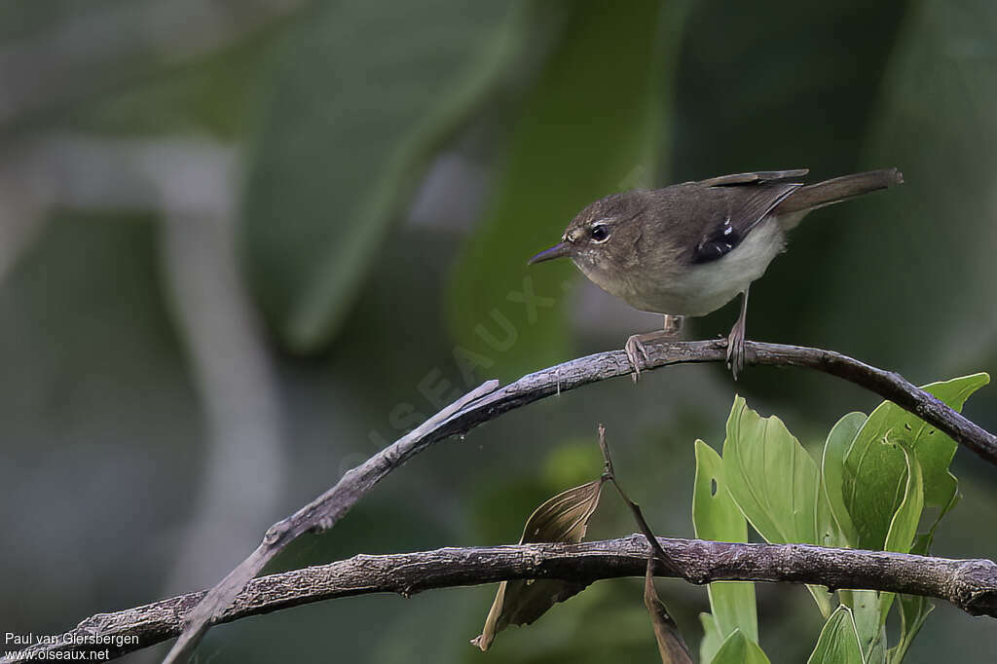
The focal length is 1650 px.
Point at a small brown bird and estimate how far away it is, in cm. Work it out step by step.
Pixel: (697, 243)
Edge pixels: (530, 261), (901, 177)
Apparent size = sqrt((901 - 530)^2 + (261 - 177)^2) = 380 px
Actual size: about 11.9 cm
Distance = focal length * actual size / apparent size = 1650 * 11.9 / 380 = 51.7 cm
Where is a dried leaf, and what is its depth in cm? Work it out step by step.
Pixel: (542, 590)
Edge pixels: (483, 650), (600, 479)
Apparent size = sqrt((600 - 483)^2 + (650 - 479)^2) = 207 px
Actual size: about 5.3 cm
Distance = focal length * actual size / apparent size = 1650 * 5.3 / 207 = 42.2 cm
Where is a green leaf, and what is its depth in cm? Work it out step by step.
Pixel: (772, 481)
Edge pixels: (736, 399), (830, 612)
Apparent size = sqrt((830 - 736)^2 + (612 - 399)^2) = 233 px
Actual size: about 6.0 cm
Distance = focal length * actual size / apparent size = 1650 * 6.0 / 233 = 42.5 cm
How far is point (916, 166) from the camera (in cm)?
66.8
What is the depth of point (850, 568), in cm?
38.9
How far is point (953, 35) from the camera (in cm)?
68.0
